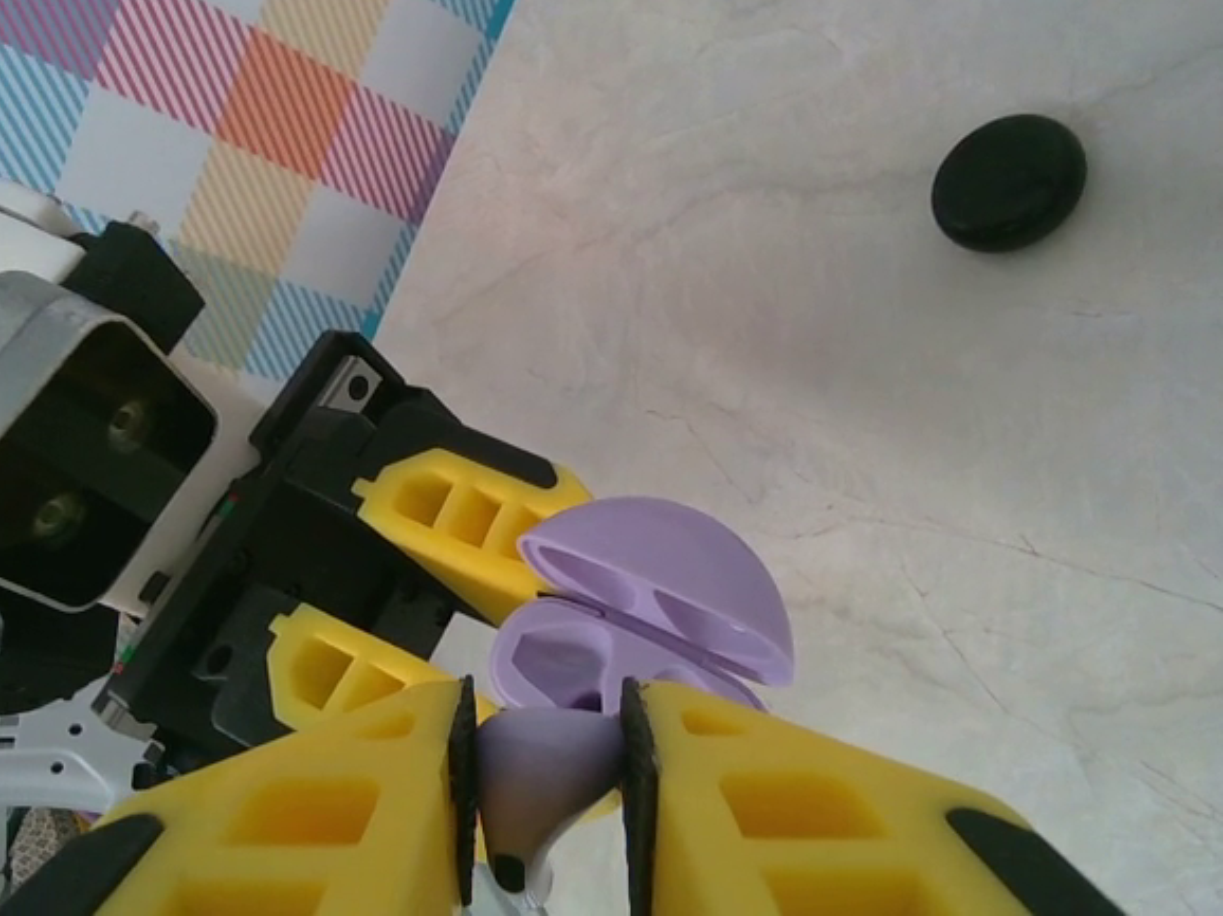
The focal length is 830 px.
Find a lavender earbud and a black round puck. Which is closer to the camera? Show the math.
Lavender earbud: at (542, 764), depth ≈ 8.2 cm
Black round puck: at (1010, 182), depth ≈ 28.2 cm
Comparison: 8.2 < 28.2
Answer: lavender earbud
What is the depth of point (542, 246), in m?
0.537
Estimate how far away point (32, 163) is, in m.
0.590
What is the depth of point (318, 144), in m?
0.683
